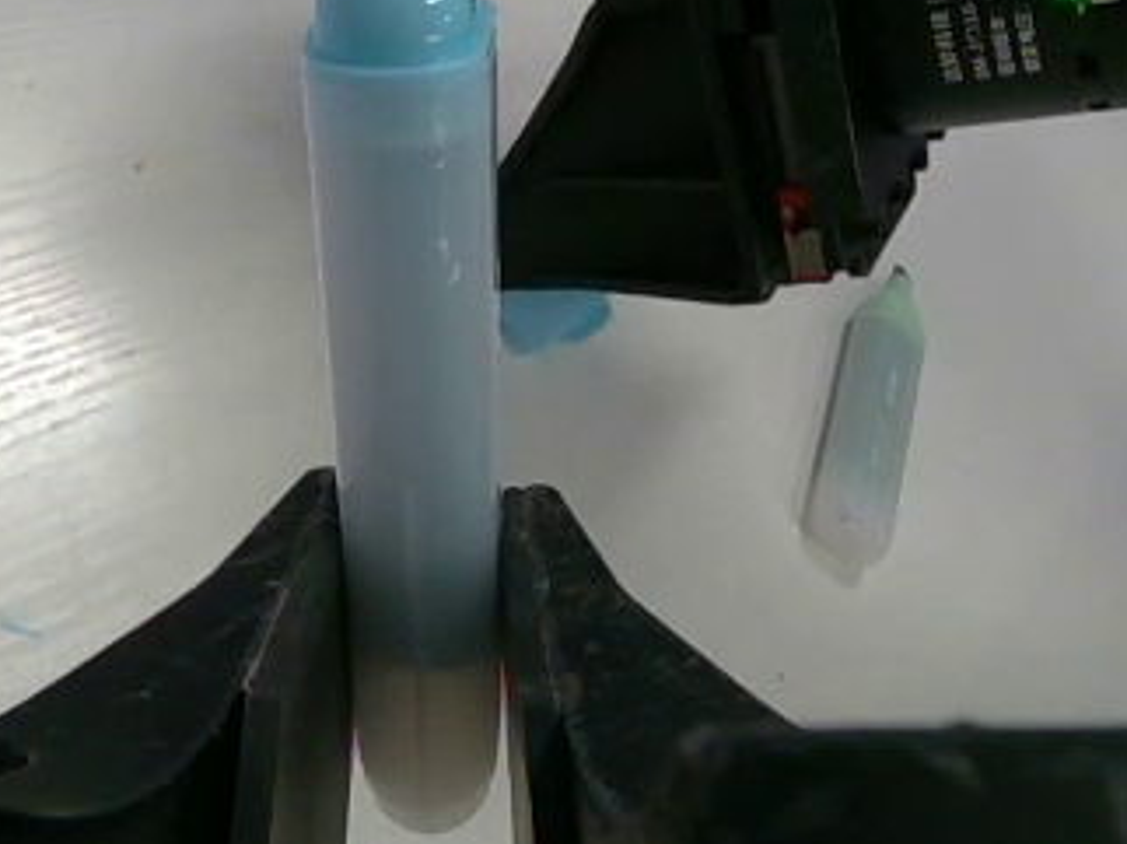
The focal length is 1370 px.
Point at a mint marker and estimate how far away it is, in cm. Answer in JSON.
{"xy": [400, 19], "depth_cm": 9.6}
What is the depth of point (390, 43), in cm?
9.7
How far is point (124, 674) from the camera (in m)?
0.091
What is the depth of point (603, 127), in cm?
27.3
